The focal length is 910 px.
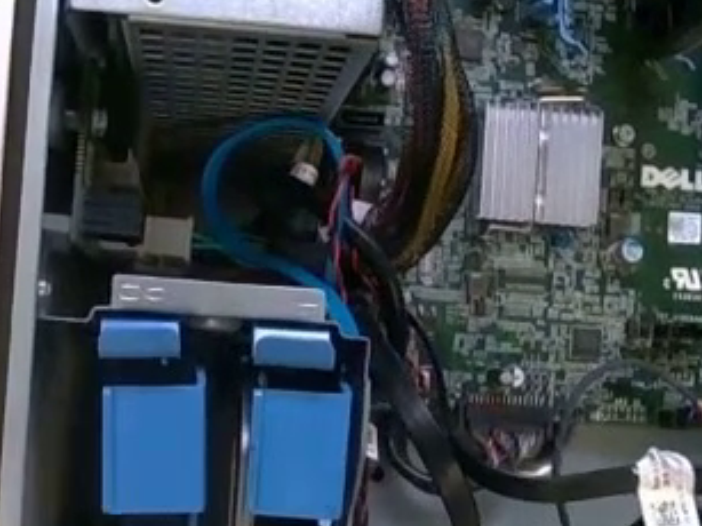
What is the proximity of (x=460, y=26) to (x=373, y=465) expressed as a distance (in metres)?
0.163

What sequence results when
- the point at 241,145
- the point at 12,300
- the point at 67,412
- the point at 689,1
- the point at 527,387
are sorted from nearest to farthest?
the point at 12,300 < the point at 67,412 < the point at 241,145 < the point at 689,1 < the point at 527,387

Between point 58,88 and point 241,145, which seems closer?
point 58,88

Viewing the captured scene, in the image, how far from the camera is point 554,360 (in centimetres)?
33.7

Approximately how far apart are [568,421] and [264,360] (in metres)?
0.184

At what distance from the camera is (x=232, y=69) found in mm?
207

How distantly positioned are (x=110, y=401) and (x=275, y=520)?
4.3 centimetres

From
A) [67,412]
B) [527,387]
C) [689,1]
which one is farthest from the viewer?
[527,387]

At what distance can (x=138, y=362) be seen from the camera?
0.590ft

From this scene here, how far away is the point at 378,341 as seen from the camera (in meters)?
0.235

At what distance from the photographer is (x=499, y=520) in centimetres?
33.9

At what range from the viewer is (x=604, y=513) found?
1.139 feet

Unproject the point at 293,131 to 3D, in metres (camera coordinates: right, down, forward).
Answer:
(-0.016, -0.035, 0.247)

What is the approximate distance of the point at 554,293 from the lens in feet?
1.110

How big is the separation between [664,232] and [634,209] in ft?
0.046

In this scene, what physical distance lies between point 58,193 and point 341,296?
82 millimetres

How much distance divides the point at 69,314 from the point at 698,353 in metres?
0.247

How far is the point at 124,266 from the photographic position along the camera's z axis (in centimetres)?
22.5

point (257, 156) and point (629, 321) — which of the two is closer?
point (257, 156)

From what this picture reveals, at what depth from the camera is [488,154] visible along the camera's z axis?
0.329m

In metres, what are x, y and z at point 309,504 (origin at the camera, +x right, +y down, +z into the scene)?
(-0.009, 0.050, 0.183)

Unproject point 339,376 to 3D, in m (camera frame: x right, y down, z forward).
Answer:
(-0.003, 0.024, 0.190)

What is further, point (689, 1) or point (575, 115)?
point (575, 115)
